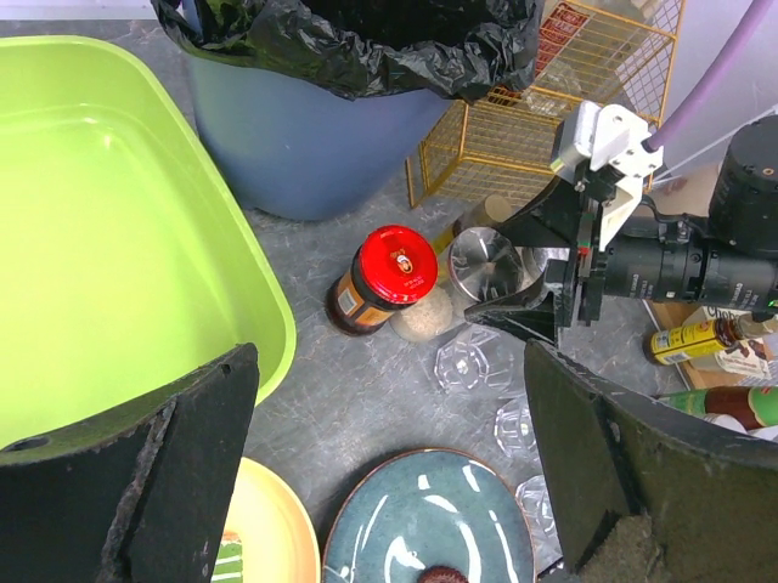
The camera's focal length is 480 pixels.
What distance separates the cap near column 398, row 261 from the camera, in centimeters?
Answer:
It's about 38.1 cm away.
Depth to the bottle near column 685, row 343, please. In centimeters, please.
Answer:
Approximately 58.3 cm.
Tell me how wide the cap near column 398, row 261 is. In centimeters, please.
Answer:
I'd say 6.5 cm.
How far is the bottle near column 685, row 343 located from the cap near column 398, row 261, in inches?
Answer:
It comes to 16.4 in.
